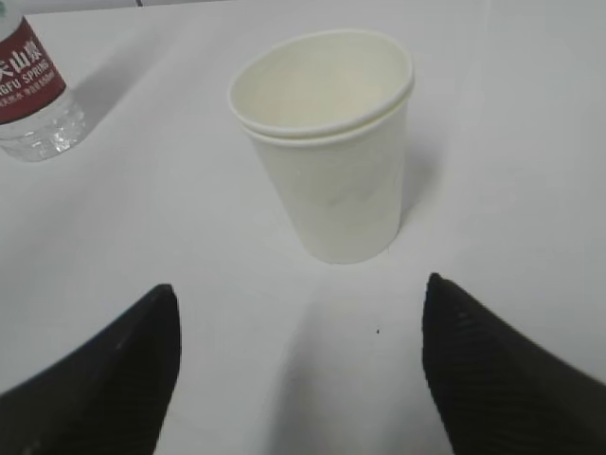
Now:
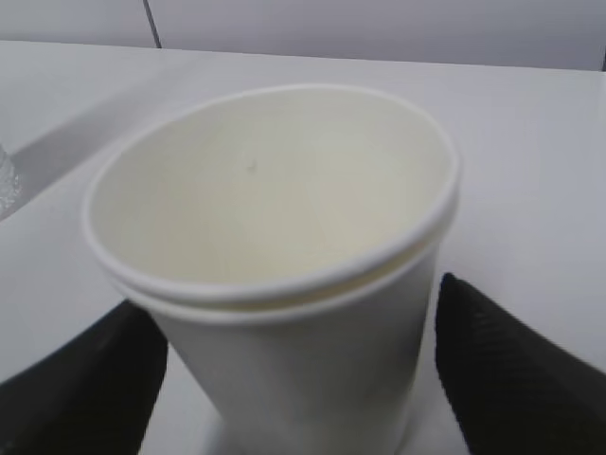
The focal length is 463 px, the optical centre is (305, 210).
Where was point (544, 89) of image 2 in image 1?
[458, 0]
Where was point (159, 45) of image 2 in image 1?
[140, 5]
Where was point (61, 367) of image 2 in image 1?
on the gripper
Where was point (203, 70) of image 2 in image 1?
[190, 17]
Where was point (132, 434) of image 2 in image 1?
on the gripper
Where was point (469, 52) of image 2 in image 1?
out of view
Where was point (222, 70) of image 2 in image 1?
[206, 15]
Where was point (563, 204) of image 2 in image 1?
[468, 73]
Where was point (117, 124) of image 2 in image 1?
[137, 68]
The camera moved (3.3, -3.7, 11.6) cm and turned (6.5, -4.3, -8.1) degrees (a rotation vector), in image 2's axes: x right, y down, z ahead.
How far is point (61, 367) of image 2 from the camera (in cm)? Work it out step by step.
In image 1: it moves with the camera, so can't triangulate
Estimated depth ≈ 8.2 cm
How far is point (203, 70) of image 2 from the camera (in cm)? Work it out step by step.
In image 1: (190, 17)
Lens distortion: small
With the camera's turn undone = (190, 17) rotated by (-6.5, 4.3, 8.1) degrees = (253, 67)
Parallax in x = 253 - 203 = 50 px
Pixels from centre = 253 - 305 = -52 px
Depth = (focal length * move right - pixels from centre * move ahead) / parallax = (463 * 3.3 - (-52) * 11.6) / 50 = (1527.9 - (-603.2)) / 50 = 2131.1 / 50 = 42.6 cm
